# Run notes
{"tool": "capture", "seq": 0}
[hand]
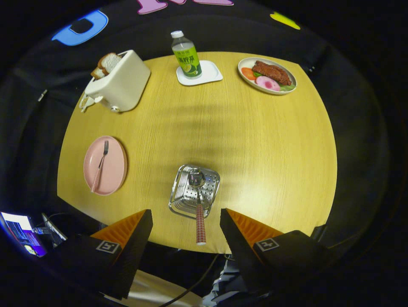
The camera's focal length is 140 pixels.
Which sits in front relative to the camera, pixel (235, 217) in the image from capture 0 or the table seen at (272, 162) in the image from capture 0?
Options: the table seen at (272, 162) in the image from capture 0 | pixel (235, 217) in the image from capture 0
pixel (235, 217) in the image from capture 0
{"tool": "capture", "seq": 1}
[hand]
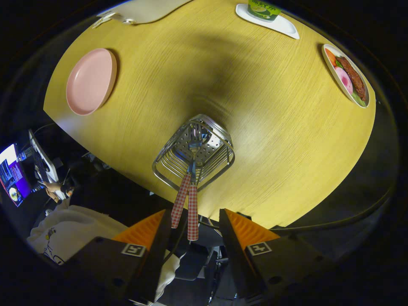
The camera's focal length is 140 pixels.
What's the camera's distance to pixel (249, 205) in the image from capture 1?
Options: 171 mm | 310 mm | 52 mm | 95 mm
310 mm
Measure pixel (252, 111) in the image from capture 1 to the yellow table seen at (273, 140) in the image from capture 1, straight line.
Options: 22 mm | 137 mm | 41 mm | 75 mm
75 mm
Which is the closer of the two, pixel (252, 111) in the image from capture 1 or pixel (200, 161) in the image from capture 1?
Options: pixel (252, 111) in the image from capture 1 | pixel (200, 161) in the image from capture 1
pixel (252, 111) in the image from capture 1
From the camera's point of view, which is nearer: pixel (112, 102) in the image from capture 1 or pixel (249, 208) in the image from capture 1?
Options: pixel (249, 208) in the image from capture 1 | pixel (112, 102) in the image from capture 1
pixel (112, 102) in the image from capture 1
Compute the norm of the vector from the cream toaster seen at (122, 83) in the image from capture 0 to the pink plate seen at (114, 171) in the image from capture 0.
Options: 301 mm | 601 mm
301 mm
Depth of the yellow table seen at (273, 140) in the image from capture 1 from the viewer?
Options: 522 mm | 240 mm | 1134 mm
240 mm
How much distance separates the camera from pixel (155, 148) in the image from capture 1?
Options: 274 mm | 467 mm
274 mm
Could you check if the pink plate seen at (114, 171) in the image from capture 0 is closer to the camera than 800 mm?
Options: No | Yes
Yes
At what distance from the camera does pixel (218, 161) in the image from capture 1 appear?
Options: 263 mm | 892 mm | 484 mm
263 mm
